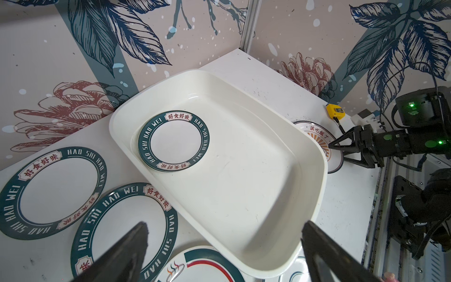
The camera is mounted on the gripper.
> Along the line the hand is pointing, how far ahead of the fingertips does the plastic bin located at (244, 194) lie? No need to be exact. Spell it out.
Two hundred twenty-three millimetres
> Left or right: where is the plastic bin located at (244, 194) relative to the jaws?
Right
